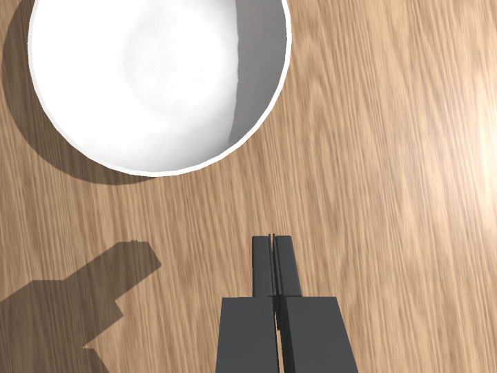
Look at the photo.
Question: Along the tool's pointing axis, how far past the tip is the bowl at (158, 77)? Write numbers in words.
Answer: Thirteen centimetres

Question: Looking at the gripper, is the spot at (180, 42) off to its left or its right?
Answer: Left

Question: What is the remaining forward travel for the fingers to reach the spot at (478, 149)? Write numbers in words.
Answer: Ten centimetres

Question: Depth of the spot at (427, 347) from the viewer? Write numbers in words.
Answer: Twenty-five centimetres

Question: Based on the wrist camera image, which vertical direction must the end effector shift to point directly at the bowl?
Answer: Up

